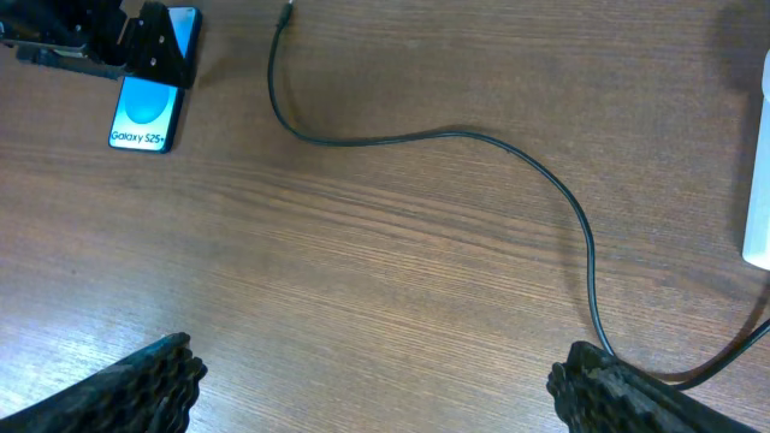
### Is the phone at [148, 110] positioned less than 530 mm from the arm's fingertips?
yep

